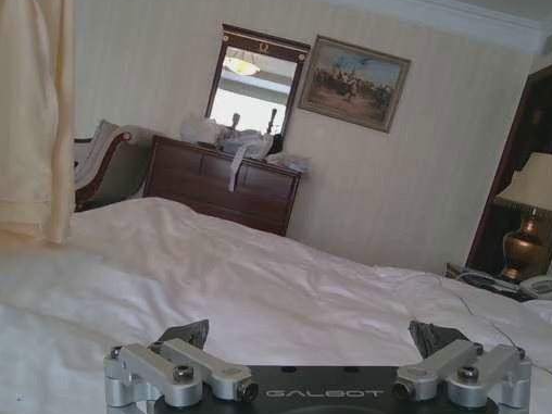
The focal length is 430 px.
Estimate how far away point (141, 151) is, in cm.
330.2
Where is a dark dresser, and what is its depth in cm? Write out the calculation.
Location: (189, 174)
Edge pixels: (150, 166), (293, 204)
Size in pixels = √((293 − 150)² + (204 − 166)²) = 148 px
Actual size ≈ 114.7 cm
Depth = focal length × actual size ÷ size in pixels = 430 × 114.7 ÷ 148 = 333.2 cm
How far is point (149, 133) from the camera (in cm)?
325.7
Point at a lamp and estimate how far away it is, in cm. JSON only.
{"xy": [541, 190], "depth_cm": 221.1}
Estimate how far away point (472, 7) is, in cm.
339.9
